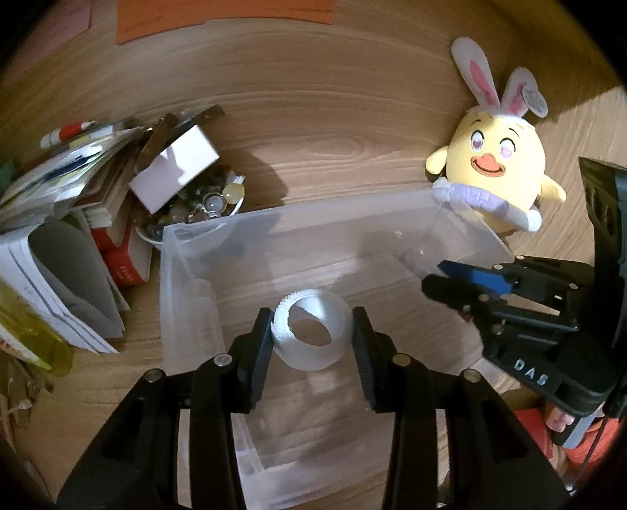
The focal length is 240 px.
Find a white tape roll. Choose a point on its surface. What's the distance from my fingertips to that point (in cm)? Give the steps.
Where the fingertips would meet: at (313, 316), depth ≈ 13.1 cm
White tape roll: at (325, 305), depth ≈ 11.6 cm
Ahead = object depth − fingertip depth = 11.6 − 13.1 = -1.5 cm
Right of the fingertips ≈ 0.6 cm
Down from the fingertips ≈ -0.9 cm
Total distance = √(ahead² + right² + down²) = √((-1.5)² + 0.6² + (-0.9)²) = 1.8 cm
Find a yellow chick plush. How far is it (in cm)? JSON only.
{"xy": [495, 162], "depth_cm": 21.8}
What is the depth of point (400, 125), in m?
0.275
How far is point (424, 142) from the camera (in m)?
0.307
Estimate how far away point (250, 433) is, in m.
0.125
